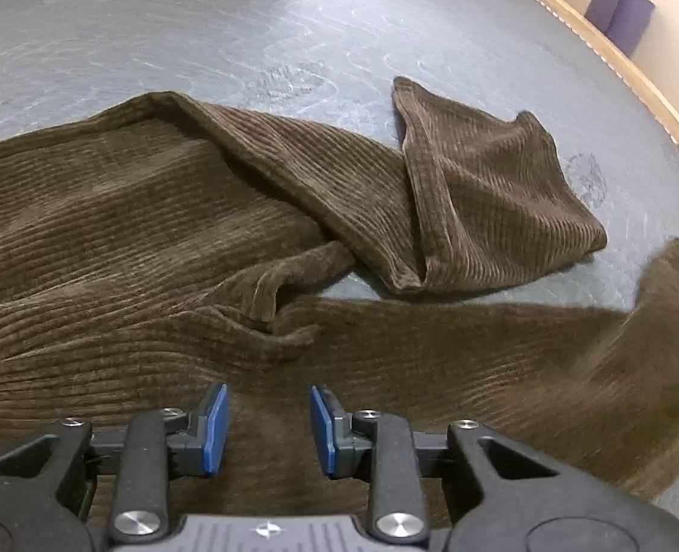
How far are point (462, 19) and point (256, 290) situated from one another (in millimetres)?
754

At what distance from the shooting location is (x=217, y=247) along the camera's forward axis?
0.298 metres

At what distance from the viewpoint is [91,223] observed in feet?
0.937

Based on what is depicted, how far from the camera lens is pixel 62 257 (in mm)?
267

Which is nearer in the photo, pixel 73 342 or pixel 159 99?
pixel 73 342

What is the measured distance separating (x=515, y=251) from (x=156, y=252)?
0.303 m

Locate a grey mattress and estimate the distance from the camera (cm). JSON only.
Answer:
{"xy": [164, 40], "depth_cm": 46.1}

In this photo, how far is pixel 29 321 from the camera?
0.759 ft

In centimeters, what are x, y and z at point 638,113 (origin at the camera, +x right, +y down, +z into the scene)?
(68.6, -36.3, 80.2)

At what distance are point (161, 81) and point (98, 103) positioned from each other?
7.1cm

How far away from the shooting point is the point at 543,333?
1.103ft

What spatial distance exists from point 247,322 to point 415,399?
11.8cm

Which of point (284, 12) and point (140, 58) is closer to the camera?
point (140, 58)

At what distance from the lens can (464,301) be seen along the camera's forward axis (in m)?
0.341

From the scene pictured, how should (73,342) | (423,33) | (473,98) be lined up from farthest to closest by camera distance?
1. (423,33)
2. (473,98)
3. (73,342)

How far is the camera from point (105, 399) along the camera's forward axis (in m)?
0.225

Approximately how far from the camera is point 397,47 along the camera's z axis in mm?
582

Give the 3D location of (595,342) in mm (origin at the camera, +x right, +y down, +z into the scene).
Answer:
(226, 55, 345)
